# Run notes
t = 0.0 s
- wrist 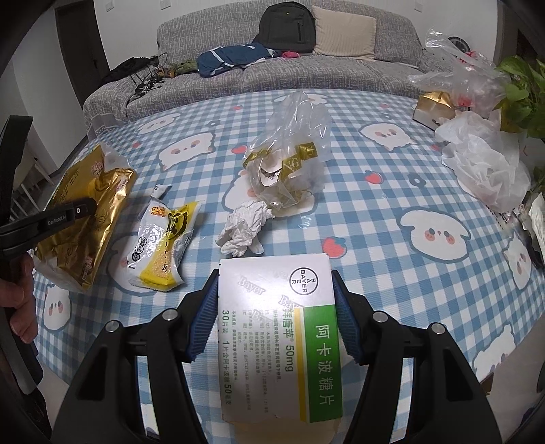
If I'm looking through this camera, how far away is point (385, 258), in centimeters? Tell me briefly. The camera is separated from point (385, 258) by 17.9 centimetres.
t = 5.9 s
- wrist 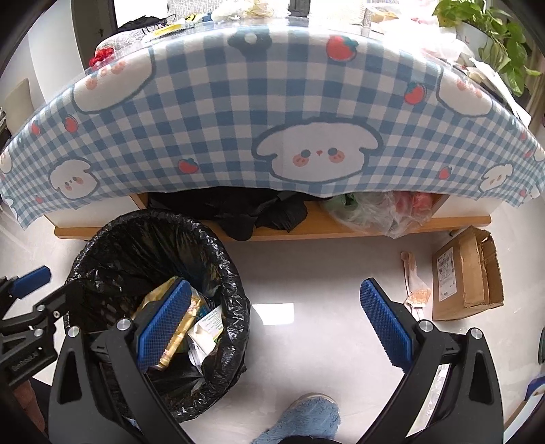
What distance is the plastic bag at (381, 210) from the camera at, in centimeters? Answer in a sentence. Along the camera's viewing axis, the plastic bag at (381, 210) is 29.4 centimetres out.
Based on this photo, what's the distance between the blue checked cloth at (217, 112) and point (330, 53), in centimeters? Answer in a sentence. Point (330, 53) lies at a distance from the blue checked cloth at (217, 112) of about 10.3 centimetres.
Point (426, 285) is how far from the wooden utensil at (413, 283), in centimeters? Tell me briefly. The wooden utensil at (413, 283) and point (426, 285) are 4.2 centimetres apart.
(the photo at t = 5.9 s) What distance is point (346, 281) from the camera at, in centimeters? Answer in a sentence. The estimated depth of point (346, 281) from the camera is 47.1 centimetres.
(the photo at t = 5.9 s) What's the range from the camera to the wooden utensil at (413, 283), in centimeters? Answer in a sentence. The wooden utensil at (413, 283) is at a depth of 44.9 centimetres.
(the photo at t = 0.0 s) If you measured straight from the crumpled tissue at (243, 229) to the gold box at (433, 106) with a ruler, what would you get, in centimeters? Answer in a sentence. The direct distance between the crumpled tissue at (243, 229) and the gold box at (433, 106) works out to 43.8 centimetres.
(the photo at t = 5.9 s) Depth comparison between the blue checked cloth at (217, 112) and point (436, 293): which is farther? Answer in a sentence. In terms of distance to the camera, between the blue checked cloth at (217, 112) and point (436, 293) the larger belongs to point (436, 293).
